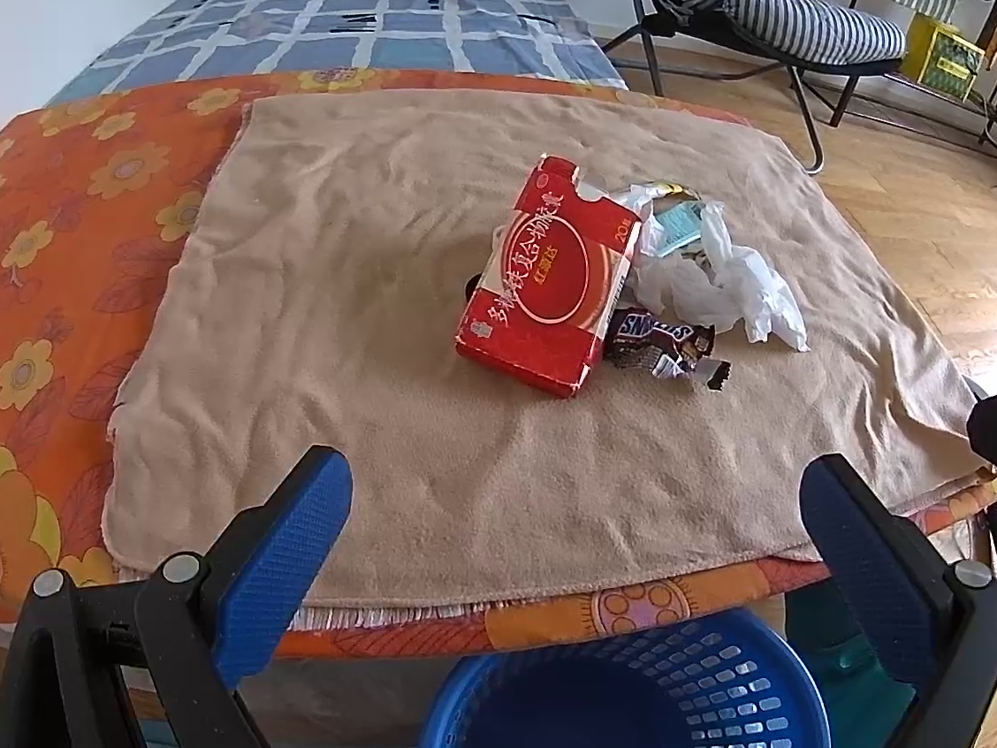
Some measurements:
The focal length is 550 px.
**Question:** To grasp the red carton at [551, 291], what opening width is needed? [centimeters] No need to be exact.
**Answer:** That'd be about 8 centimeters.

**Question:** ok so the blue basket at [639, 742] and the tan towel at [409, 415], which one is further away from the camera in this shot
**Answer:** The blue basket, by depth.

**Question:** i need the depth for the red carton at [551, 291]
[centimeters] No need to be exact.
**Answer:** It's 33 centimeters away.

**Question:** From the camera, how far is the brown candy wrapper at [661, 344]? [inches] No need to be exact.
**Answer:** 13 inches from the camera.

